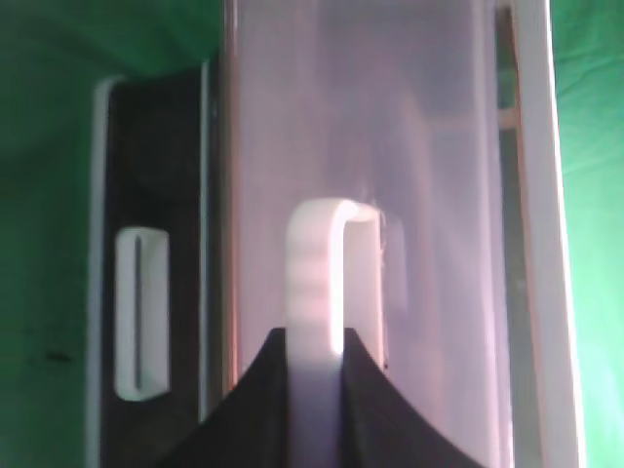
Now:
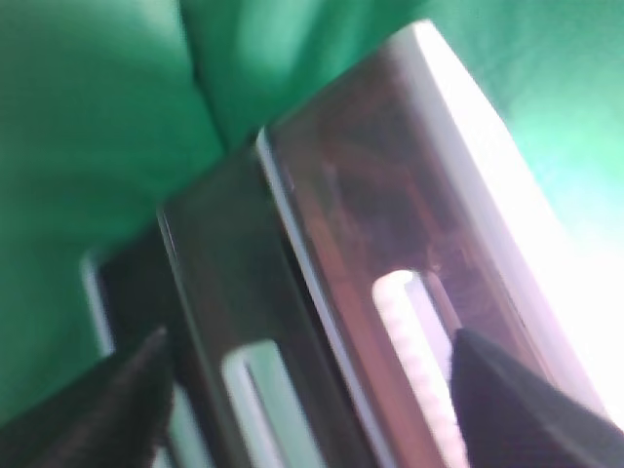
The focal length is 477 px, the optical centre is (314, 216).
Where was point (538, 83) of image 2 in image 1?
[581, 101]
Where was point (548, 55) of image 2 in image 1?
[601, 79]
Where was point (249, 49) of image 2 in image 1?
out of view
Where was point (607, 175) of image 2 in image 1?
[603, 207]
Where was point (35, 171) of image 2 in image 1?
out of view
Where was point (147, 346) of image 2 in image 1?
on the gripper
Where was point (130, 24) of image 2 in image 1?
out of view
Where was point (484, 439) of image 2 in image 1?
on the gripper
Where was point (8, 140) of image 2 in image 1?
out of view
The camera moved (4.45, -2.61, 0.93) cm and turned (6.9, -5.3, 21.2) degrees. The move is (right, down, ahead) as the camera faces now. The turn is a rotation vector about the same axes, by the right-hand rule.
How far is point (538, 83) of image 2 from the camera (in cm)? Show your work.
Match in image 1: (581, 101)
Lens distortion: small
Corrected for the turn = (581, 101) rotated by (-6.9, 5.3, -21.2) degrees = (579, 57)
Parallax in x = 579 - 538 = 41 px
Pixels from centre = 579 - 314 = 265 px
Depth = (focal length · move right - pixels from centre · move ahead) / parallax = (477 · 4.45 - 265 · 0.93) / 41 = (2122.65 - 246.45) / 41 = 1876.2 / 41 = 45.8 cm
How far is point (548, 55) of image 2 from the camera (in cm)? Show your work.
Match in image 1: (601, 79)
Lens distortion: small
Corrected for the turn = (601, 79) rotated by (-6.9, 5.3, -21.2) degrees = (589, 30)
Parallax in x = 589 - 548 = 41 px
Pixels from centre = 589 - 314 = 275 px
Depth = (focal length · move right - pixels from centre · move ahead) / parallax = (477 · 4.45 - 275 · 0.93) / 41 = (2122.65 - 255.75) / 41 = 1866.9 / 41 = 45.5 cm
